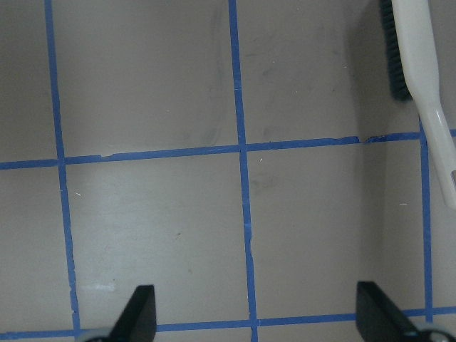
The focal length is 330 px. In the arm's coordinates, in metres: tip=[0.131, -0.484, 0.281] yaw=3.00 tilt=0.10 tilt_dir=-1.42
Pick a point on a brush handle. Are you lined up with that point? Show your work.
Brush handle: pixel (412, 16)
Spot straight below the gripper: (246, 215)
Error right in the image ≈ 0.194 m
Error up in the image ≈ 0.234 m
Image right, in the arm's axes = (cos(yaw), sin(yaw)) = (cos(3.00), sin(3.00)) = (-0.990, 0.141)
Image up, in the arm's axes = (-sin(yaw), cos(yaw)) = (-0.141, -0.990)
Move = error right · image right + error up · image up = 0.194 · (-0.990, 0.141) + 0.234 · (-0.141, -0.990) = (-0.225, -0.204) m
Goal = tip + move = (0.131, -0.484) + (-0.225, -0.204) = (-0.094, -0.688) m
Length of the move = √((-0.225)² + (-0.204)²) = 0.304 m
Lined up (within 0.02 m)? 0.304 ≥ 0.02, so no
